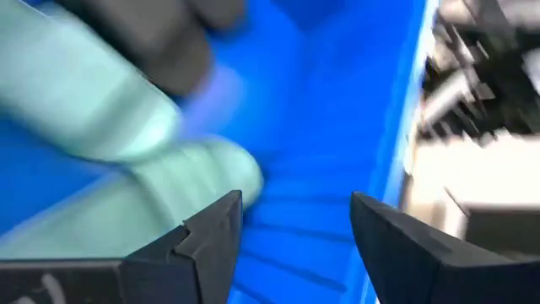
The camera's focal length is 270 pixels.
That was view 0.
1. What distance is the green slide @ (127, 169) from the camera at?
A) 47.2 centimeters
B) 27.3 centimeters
B) 27.3 centimeters
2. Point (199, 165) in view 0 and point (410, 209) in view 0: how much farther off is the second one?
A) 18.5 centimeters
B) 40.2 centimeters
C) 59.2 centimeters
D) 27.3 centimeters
D) 27.3 centimeters
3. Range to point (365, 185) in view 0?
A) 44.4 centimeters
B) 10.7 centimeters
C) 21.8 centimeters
C) 21.8 centimeters
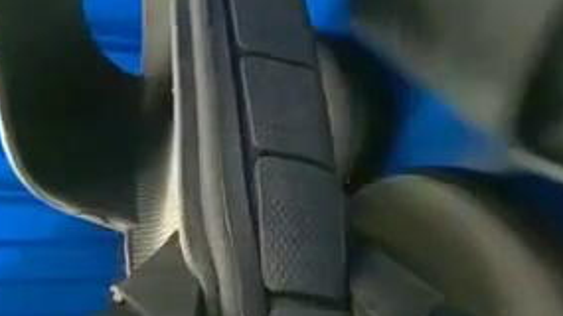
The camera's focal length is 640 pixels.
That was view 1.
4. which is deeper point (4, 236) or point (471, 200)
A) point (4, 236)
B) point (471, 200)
A) point (4, 236)
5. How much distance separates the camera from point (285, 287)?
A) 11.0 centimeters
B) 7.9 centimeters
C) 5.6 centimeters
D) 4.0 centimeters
B) 7.9 centimeters
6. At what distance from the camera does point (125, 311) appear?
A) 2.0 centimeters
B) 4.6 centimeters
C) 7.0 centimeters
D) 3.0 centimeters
C) 7.0 centimeters
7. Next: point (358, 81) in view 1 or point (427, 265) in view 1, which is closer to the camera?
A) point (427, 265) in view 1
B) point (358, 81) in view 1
A) point (427, 265) in view 1
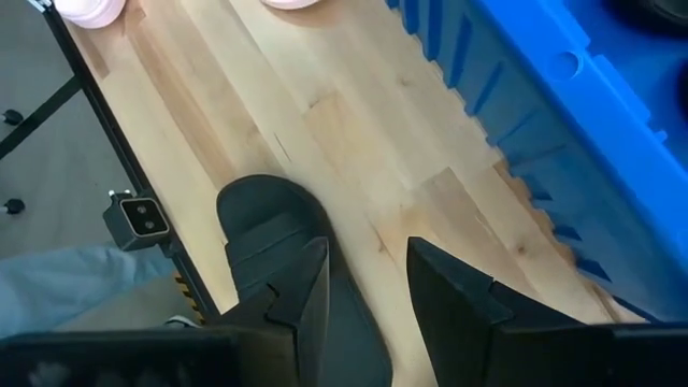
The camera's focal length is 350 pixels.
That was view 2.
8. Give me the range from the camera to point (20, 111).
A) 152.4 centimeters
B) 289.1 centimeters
A) 152.4 centimeters
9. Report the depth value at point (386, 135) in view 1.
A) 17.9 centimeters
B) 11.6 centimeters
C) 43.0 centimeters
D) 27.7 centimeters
D) 27.7 centimeters
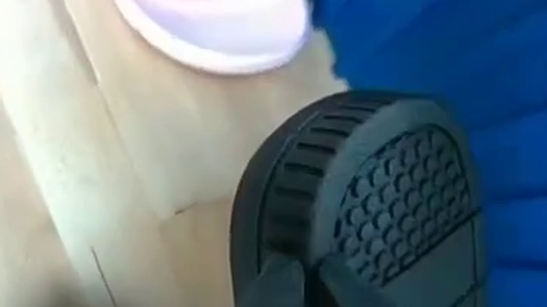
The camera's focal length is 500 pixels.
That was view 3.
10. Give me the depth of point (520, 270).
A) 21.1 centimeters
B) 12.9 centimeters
A) 21.1 centimeters
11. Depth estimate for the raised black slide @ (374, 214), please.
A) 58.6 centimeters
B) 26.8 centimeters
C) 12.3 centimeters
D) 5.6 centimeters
C) 12.3 centimeters
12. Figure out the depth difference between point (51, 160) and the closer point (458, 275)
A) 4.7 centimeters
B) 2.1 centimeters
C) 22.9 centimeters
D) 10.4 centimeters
D) 10.4 centimeters
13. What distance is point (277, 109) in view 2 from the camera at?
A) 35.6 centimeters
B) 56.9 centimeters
A) 35.6 centimeters
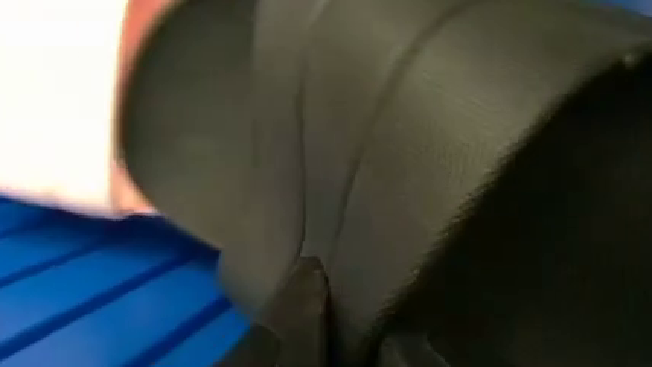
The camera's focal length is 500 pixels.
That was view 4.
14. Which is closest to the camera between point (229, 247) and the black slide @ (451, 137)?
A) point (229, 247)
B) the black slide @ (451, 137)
B) the black slide @ (451, 137)
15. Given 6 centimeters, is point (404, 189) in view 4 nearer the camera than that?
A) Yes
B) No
B) No
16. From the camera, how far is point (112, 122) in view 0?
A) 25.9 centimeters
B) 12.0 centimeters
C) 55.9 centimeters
A) 25.9 centimeters
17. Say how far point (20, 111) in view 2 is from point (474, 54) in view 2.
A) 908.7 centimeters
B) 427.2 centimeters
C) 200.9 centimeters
C) 200.9 centimeters
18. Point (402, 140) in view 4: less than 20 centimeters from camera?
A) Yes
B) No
A) Yes
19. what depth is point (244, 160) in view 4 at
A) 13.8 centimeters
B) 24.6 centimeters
A) 13.8 centimeters
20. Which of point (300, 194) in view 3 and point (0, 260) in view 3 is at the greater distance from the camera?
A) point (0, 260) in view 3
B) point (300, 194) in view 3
A) point (0, 260) in view 3
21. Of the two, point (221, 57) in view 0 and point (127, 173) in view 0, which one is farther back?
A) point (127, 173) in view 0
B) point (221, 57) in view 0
B) point (221, 57) in view 0
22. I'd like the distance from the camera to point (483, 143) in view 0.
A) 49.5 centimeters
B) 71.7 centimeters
B) 71.7 centimeters
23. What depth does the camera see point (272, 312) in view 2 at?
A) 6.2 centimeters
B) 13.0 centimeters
A) 6.2 centimeters
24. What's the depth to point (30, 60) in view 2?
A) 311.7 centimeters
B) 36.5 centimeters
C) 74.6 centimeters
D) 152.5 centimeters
D) 152.5 centimeters
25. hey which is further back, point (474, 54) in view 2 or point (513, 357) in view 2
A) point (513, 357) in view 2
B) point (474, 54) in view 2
B) point (474, 54) in view 2
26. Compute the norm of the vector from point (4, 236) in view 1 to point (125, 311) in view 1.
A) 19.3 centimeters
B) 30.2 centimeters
B) 30.2 centimeters
